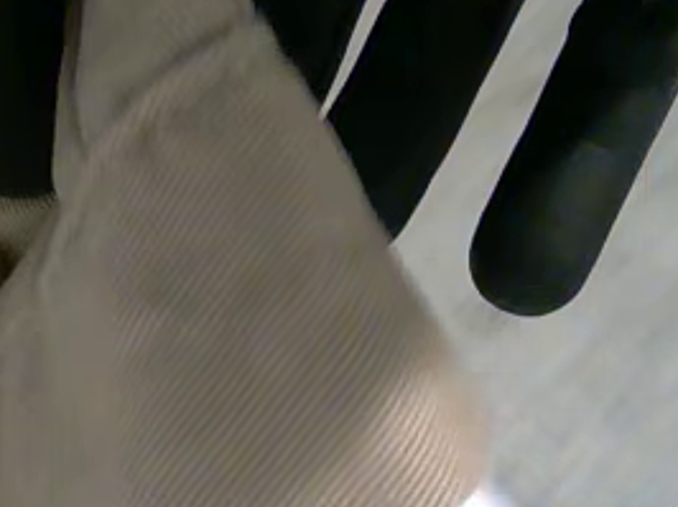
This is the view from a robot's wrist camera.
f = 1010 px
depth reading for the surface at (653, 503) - 55.6 cm
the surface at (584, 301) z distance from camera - 56.5 cm
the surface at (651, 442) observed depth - 55.6 cm
